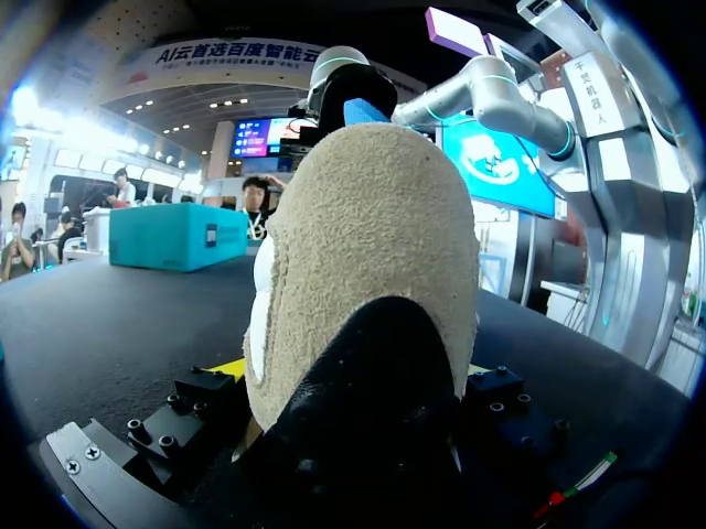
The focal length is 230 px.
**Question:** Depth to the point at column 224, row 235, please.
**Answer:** 54 centimeters

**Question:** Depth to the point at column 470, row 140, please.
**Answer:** 135 centimeters

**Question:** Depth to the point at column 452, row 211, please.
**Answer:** 6 centimeters

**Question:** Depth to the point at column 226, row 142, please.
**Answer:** 557 centimeters

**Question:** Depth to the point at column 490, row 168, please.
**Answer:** 135 centimeters

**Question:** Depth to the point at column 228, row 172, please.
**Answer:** 569 centimeters

